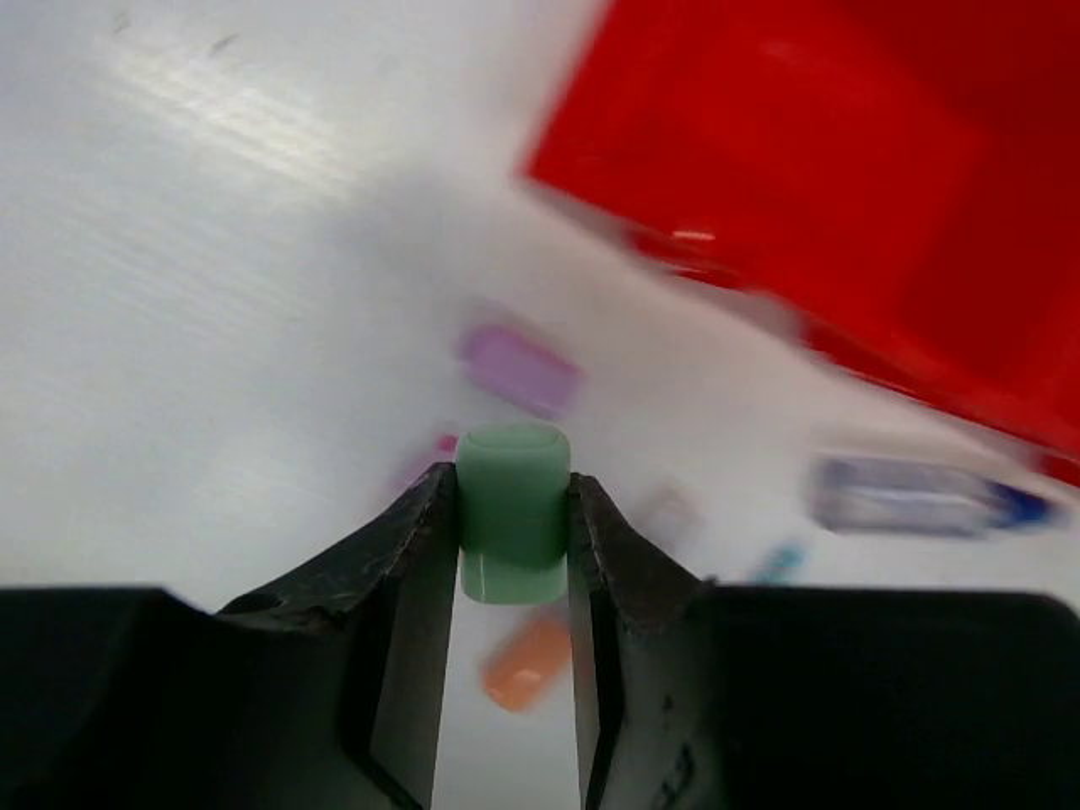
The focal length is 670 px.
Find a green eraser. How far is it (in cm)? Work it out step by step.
Location: (515, 537)
Endpoints: (512, 424), (512, 604)
Span in pixels = 604 − 424 = 180 px
Physical span ≈ 3.9 cm
Distance = focal length × physical span / span in pixels = 670 × 3.9 / 180 = 14.5 cm
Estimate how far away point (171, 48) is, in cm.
20.1
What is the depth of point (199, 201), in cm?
21.4
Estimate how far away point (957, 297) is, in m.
0.255
